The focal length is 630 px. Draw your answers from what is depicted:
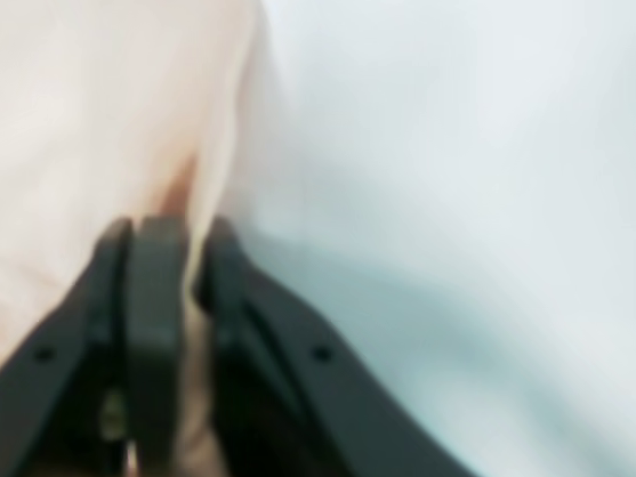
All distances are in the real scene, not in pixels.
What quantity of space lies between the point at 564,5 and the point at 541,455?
67mm

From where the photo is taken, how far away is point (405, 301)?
109 millimetres

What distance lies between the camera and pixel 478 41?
0.353 ft

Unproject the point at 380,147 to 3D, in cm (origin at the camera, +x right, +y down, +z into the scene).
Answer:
(1.0, -1.5, 11.2)

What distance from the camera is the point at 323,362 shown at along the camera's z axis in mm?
83

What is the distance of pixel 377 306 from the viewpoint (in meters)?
0.11

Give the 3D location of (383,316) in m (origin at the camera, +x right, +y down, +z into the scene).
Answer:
(0.010, 0.014, 0.111)

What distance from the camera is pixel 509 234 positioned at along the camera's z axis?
0.344 ft

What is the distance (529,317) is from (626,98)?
0.03 m

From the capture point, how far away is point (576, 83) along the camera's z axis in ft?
0.34

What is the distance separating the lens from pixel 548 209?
103 millimetres

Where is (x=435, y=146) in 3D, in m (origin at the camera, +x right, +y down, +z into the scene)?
(0.018, -0.014, 0.109)

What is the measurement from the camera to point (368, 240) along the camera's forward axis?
0.369 feet

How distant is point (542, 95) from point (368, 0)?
32 mm

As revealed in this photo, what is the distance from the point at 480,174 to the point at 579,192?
0.046 feet

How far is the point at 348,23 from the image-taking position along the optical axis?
114 mm

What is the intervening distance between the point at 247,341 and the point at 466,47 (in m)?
0.06
